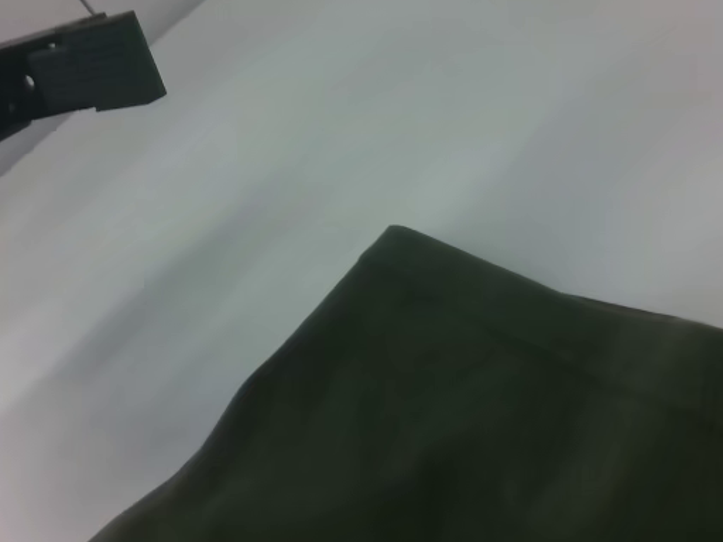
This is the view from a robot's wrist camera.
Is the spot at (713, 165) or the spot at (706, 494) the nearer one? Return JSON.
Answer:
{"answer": "spot at (706, 494)"}
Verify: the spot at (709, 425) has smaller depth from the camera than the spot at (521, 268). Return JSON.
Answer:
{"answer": true}
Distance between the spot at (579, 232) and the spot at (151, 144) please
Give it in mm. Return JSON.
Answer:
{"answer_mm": 365}
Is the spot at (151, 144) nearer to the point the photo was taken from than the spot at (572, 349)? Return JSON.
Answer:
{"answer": false}
